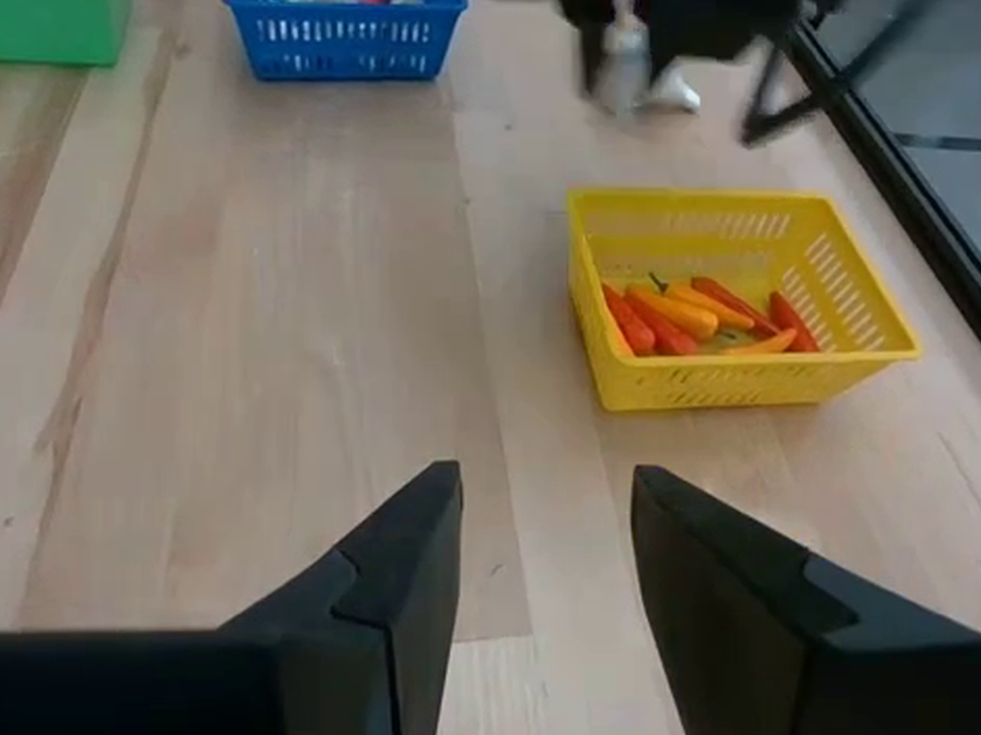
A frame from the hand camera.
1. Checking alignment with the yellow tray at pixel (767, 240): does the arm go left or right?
Right
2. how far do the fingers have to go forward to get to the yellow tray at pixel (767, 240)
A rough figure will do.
28 cm
